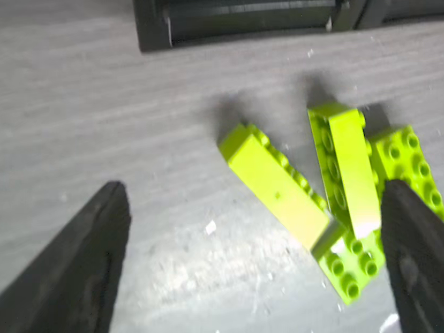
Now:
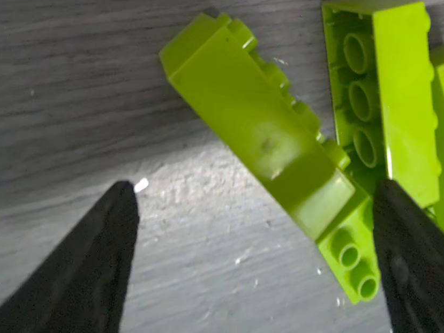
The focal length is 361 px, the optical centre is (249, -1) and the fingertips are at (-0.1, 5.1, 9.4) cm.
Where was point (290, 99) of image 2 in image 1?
[289, 170]
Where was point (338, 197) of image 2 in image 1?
[328, 229]
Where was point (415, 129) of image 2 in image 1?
[361, 185]
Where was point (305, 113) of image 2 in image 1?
[298, 176]
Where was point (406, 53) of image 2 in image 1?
[350, 140]
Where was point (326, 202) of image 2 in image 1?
[320, 231]
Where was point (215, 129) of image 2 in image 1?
[250, 187]
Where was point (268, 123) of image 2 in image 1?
[278, 183]
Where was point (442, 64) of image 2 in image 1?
[378, 142]
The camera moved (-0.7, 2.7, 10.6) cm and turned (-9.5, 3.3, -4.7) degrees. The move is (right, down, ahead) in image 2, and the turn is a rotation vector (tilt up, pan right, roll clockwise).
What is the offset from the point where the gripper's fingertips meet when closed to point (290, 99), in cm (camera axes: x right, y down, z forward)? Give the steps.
Same point in image 1: (289, 170)
Lens distortion: small, but non-square pixels can throw off triangulation
Depth ~ 10.6 cm
Right of the camera = (x - centre x) * depth / focal length = (290 - 249) * 10.6 / 361 = 1.2 cm
Down from the camera = (y - centre y) * depth / focal length = (99 - (-1)) * 10.6 / 361 = 2.9 cm
Offset = (right, down, depth) - fingertips = (1.2, 2.9, 10.6) - (-0.1, 5.1, 9.4) = (1.3, -2.2, 1.2) cm
Would closing now pinch that exact spot? no
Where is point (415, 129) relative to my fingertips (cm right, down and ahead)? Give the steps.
Same point in image 1: (361, 185)
Lens distortion: small
Without the rotation = (361, 185) rotated by (9.5, -3.3, 4.7) degrees = (320, 119)
Parallax in x = 320 - 415 = -95 px
Pixels from centre = 320 - 249 = 71 px
Depth = (focal length * move right - pixels from centre * move ahead) / parallax = (361 * (-0.7) - 71 * 10.6) / (-95) = (-252.7 - 752.6) / (-95) = -1005.3 / (-95) = 10.6 cm
Right of the camera ~ 4.9 cm
Down from the camera ~ 3.6 cm
Offset = (right, down, depth) - fingertips = (4.9, 3.6, 10.6) - (-0.1, 5.1, 9.4) = (5.0, -1.5, 1.2) cm
Would closing now pinch that exact spot? no
